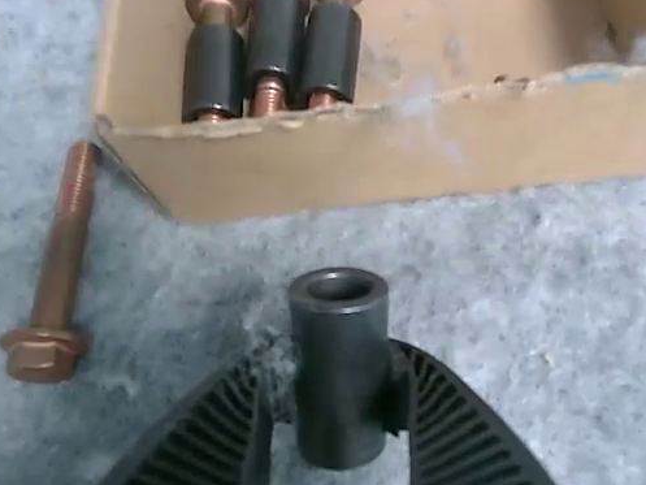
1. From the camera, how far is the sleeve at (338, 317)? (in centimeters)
That's 10.1 cm.
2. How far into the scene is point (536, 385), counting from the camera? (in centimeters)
Somewhere near 14.9 cm.
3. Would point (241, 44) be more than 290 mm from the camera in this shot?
Nope
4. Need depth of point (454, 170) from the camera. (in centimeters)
16.3 cm from the camera.
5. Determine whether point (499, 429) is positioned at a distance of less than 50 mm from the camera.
Nope
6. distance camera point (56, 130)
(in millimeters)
Its depth is about 213 mm.
